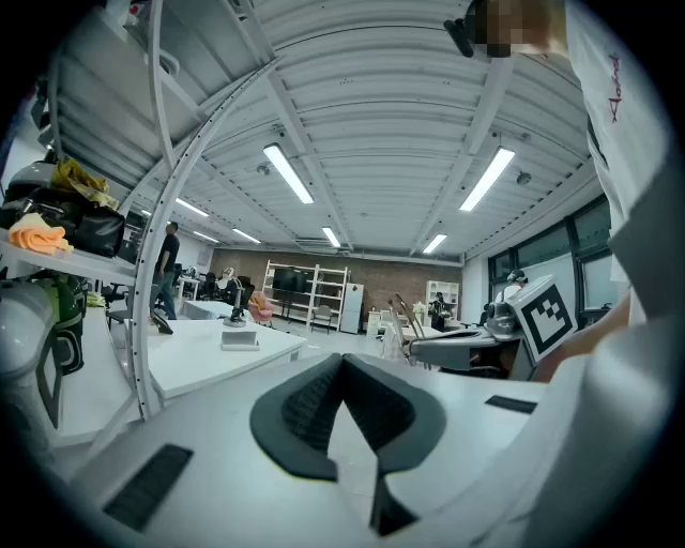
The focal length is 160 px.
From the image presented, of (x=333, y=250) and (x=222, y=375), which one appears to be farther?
(x=333, y=250)

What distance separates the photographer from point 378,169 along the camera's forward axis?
2.079m

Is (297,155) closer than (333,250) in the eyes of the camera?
Yes

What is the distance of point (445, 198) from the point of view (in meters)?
2.147

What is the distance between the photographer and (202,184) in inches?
99.63

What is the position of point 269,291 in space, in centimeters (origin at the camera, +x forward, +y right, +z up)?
(508.3, -239.8, -62.0)

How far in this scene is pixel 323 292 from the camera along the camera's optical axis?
16.254 ft

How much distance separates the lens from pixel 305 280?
502.4 cm

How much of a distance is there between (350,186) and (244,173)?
1918 millimetres

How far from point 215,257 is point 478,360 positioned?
7.253 m

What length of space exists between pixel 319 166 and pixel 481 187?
220.9 cm

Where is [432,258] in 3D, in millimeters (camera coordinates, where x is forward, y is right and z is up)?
(4791, 2968, 474)

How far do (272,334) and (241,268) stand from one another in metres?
5.412

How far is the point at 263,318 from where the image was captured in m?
3.387

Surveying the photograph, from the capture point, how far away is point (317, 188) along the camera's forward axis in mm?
2731

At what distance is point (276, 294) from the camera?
505.1cm

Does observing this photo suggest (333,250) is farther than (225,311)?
Yes
